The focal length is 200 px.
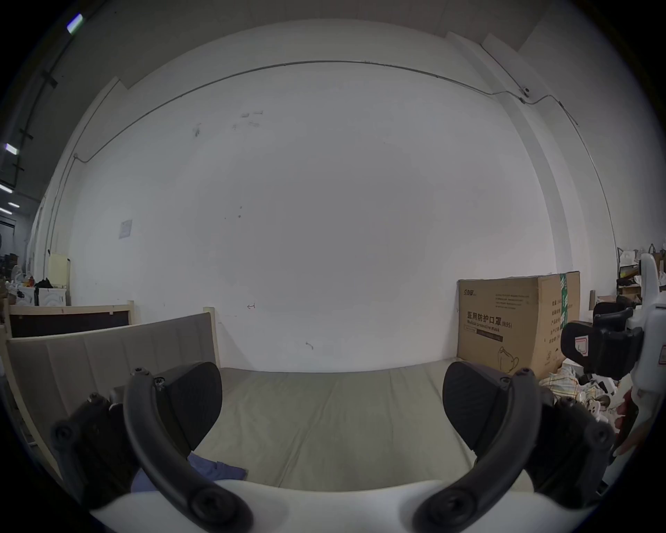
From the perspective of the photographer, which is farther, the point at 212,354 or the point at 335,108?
the point at 335,108

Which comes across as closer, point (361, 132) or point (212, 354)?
point (212, 354)

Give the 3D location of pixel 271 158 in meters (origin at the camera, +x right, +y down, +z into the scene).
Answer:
(-0.410, -0.721, 1.139)

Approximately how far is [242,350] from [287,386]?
381 mm

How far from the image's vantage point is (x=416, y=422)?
50.6cm

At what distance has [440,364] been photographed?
0.955m

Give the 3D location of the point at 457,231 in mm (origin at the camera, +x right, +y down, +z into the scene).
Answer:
(792, -232, 1092)

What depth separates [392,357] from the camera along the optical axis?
3.377ft

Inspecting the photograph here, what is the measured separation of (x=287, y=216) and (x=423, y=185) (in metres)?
0.875

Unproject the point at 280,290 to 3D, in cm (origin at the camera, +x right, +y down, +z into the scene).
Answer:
(-29.3, 12.8, 106.4)

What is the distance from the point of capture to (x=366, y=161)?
3.712ft

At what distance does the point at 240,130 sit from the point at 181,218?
2.614 feet

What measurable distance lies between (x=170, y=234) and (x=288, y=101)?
137.5cm

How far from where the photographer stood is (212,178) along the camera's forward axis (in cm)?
113.2

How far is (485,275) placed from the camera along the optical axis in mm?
1067

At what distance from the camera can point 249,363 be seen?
3.358ft

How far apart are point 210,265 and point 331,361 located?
0.930 metres

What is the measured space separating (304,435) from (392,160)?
148.6 cm

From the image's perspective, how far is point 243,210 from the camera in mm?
1106

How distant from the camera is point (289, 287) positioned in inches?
41.95
